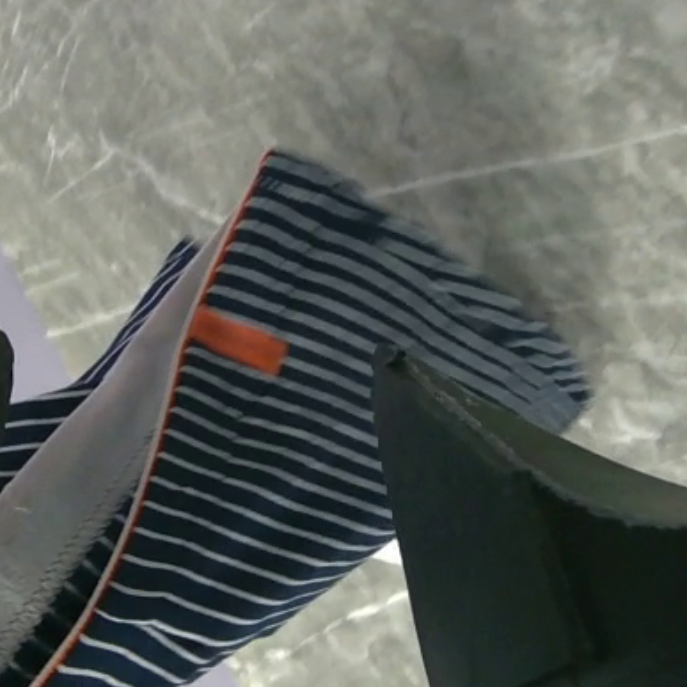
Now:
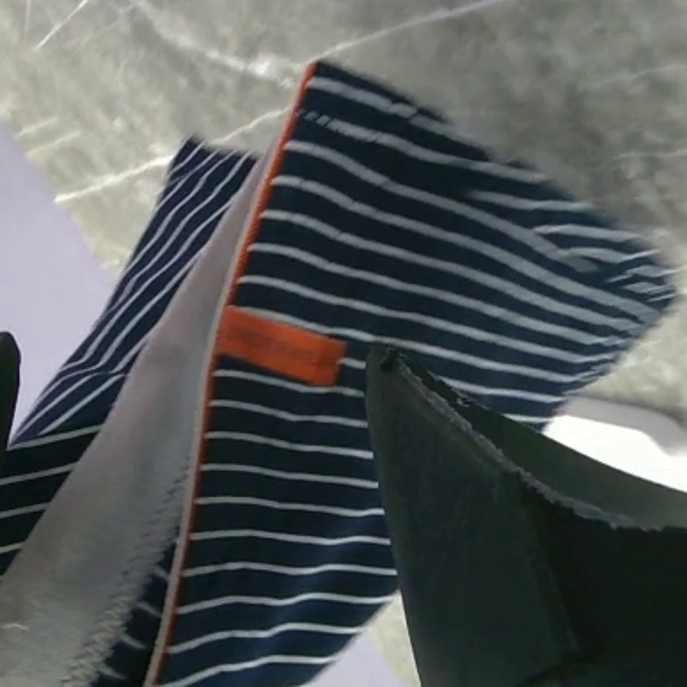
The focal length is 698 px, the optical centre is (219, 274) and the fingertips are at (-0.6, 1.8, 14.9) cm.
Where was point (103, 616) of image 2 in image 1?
[73, 539]
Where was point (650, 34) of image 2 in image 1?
[539, 214]
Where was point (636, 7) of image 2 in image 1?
[527, 194]
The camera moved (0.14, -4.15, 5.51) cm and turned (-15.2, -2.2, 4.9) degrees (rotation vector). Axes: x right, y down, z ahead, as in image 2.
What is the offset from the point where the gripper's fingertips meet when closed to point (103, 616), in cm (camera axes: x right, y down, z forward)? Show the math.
Match in image 1: (73, 539)
Lens distortion: small
With the camera's turn undone = (73, 539) rotated by (15.2, 2.2, -4.9) degrees = (123, 351)
Shift in y = 351 - 616 = -265 px
Pixels from centre = 351 - 274 = 77 px
Depth = (focal length * move down - pixels from centre * move ahead) / shift = (698 * (-4.15) - 77 * 5.51) / (-265) = (-2896.7 - 424.27) / (-265) = -3320.97 / (-265) = 12.5 cm
Right of the camera = (x - centre x) * depth / focal length = (103 - 219) * 12.5 / 698 = -2.1 cm
Down from the camera = (y - centre y) * depth / focal length = (616 - 274) * 12.5 / 698 = 6.1 cm
Offset = (right, down, depth) - fingertips = (-2.1, 6.1, 12.5) - (-0.6, 1.8, 14.9) = (-1.5, 4.3, -2.4) cm
Is that point where the fingertips would close? maybe
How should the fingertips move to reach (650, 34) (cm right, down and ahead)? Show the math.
Match in image 1: (539, 214)
Lens distortion: small
With the camera's turn undone = (539, 214) rotated by (15.2, 2.2, -4.9) degrees = (580, -16)
Shift in x = 580 - 650 = -70 px
Pixels from centre = 580 - 219 = 361 px
Depth = (focal length * move right - pixels from centre * move ahead) / shift = (698 * 0.14 - 361 * 5.51) / (-70) = (97.72 - 1989.11) / (-70) = -1891.39 / (-70) = 27.0 cm
Right of the camera ≈ 16.9 cm
Down from the camera ≈ -9.4 cm
Offset = (right, down, depth) - fingertips = (16.9, -9.4, 27.0) - (-0.6, 1.8, 14.9) = (17.5, -11.2, 12.1) cm
Is that point where the fingertips would close? no
